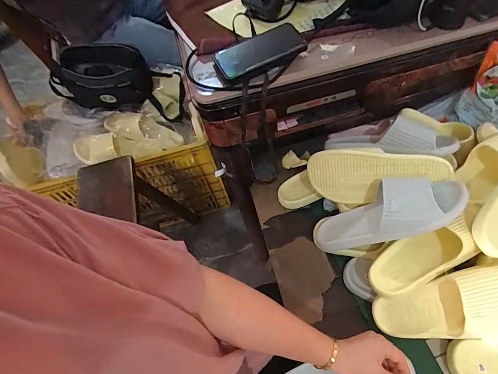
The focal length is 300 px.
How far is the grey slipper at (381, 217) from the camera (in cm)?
53.2
